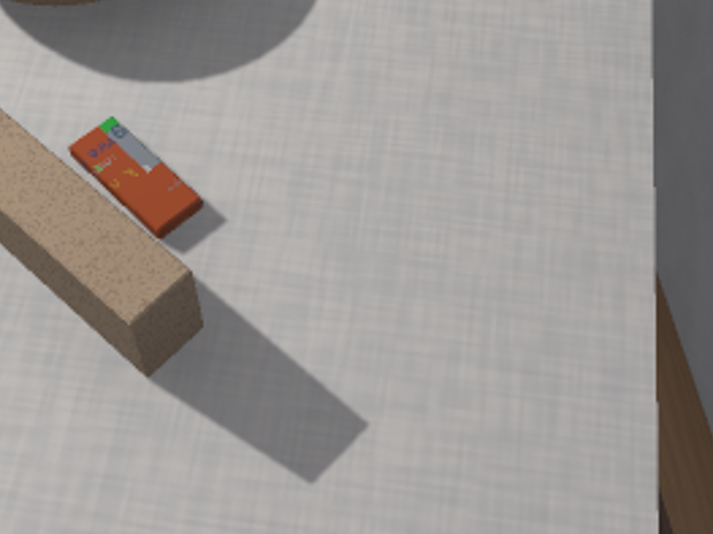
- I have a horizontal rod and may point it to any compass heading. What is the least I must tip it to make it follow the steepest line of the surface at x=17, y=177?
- 0°
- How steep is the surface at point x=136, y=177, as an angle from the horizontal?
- 0°
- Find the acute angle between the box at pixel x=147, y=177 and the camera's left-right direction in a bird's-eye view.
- 45°
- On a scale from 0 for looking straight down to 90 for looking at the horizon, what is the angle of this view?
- 30°
